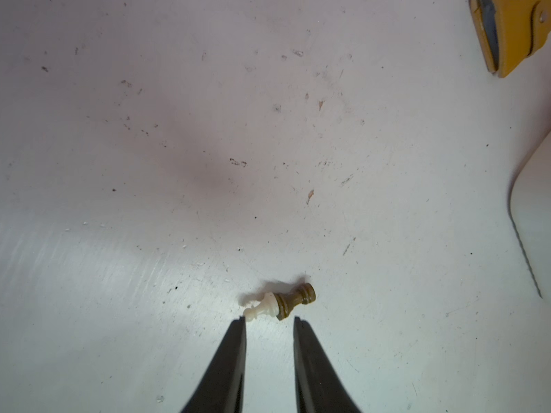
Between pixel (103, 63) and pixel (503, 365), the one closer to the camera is pixel (103, 63).
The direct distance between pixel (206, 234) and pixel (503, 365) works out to 43 centimeters.
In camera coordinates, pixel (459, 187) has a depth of 24 centimeters.
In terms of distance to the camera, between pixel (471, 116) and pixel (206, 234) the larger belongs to pixel (471, 116).
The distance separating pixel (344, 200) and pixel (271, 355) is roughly 13 centimeters.
